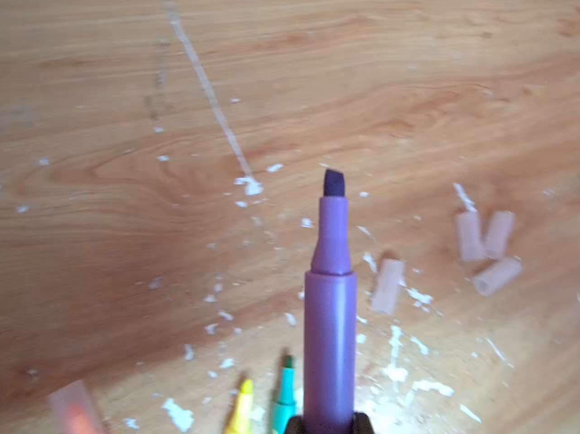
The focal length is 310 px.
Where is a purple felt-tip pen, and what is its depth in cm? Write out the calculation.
Position in the image: (335, 321)
Edge pixels: (304, 354), (354, 355)
Span in the image = √((354 − 304)² + (355 − 354)²) = 50 px
Physical span ≈ 1.2 cm
Distance = focal length × physical span ÷ span in the image = 310 × 1.2 ÷ 50 = 7.4 cm
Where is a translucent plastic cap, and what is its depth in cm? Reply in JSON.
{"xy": [75, 412], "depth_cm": 16.4}
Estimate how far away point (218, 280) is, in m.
0.192
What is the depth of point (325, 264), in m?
0.070
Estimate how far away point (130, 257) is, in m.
0.181
